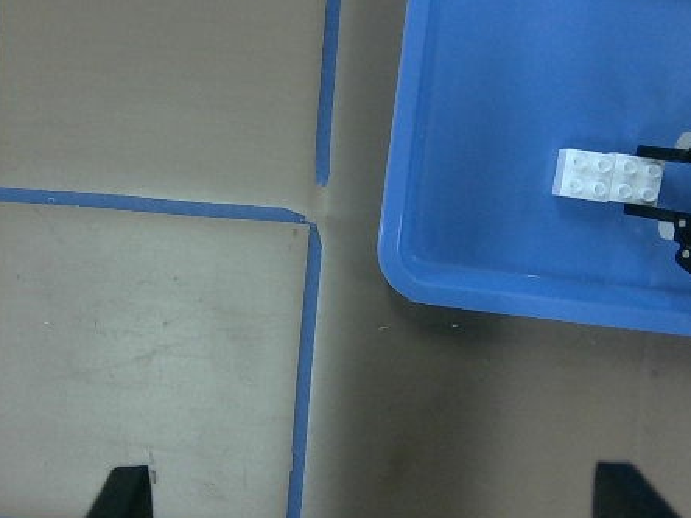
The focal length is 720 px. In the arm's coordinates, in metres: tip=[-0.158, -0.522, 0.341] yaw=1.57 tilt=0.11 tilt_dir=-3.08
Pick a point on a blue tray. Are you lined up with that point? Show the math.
Blue tray: at (567, 30)
Where the gripper would land: (345, 291)
Offset right in the picture ≈ 0.156 m
Offset up in the picture ≈ 0.179 m
Picture right, in the arm's axes = (cos(yaw), sin(yaw)) = (cos(1.57), sin(1.57)) = (0.001, 1.000)
Picture up, in the arm's axes = (-sin(yaw), cos(yaw)) = (-1.000, 0.001)
Move = offset right × picture right + offset up × picture up = 0.156 × (0.001, 1.000) + 0.179 × (-1.000, 0.001) = (-0.179, 0.156) m
New position = tip + move = (-0.158, -0.522) + (-0.179, 0.156) = (-0.337, -0.366) m
Length of the move = √((-0.179)² + 0.156²) = 0.237 m
Lined up (within 0.02 m)? 0.237 ≥ 0.02, so no
